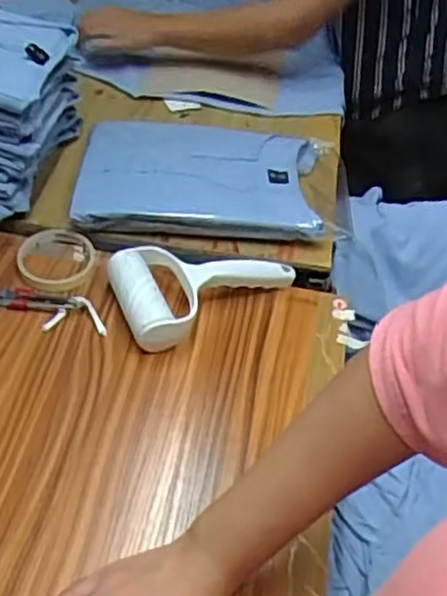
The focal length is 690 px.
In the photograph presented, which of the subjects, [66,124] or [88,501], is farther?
[66,124]

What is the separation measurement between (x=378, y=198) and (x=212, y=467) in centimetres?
58.5

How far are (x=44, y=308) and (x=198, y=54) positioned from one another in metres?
0.555

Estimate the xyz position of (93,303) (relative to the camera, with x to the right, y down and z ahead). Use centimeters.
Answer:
(-13.1, 0.6, 69.2)

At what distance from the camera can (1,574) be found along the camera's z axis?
49.0cm

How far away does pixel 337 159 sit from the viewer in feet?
3.077

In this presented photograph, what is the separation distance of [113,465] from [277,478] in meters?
0.188

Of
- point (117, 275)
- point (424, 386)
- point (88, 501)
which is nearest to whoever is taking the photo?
point (424, 386)

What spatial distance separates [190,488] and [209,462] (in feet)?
0.099

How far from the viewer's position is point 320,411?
0.428 metres

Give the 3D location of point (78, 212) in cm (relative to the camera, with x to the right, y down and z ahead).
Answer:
(-15.5, -9.2, 74.3)

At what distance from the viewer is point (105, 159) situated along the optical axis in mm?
815

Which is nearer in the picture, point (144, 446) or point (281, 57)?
point (144, 446)

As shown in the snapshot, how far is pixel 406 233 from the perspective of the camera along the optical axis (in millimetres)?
964

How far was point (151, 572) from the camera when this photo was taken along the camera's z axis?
442 millimetres

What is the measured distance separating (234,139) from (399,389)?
0.543 metres

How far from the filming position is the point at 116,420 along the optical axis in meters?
0.603

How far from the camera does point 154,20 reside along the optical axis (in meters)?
1.012

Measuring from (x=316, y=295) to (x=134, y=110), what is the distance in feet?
1.434

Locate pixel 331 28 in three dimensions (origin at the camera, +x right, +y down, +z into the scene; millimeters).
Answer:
(161, -404, 1085)

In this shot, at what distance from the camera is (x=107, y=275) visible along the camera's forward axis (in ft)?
2.335

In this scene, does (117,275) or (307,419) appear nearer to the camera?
(307,419)

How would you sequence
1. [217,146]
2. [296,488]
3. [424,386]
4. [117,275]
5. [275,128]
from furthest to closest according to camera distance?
[275,128] → [217,146] → [117,275] → [296,488] → [424,386]
